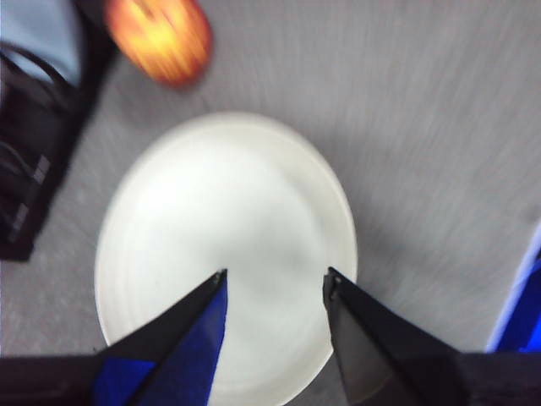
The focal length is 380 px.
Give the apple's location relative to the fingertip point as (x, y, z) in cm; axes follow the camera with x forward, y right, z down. 15.6, -8.2, -15.1
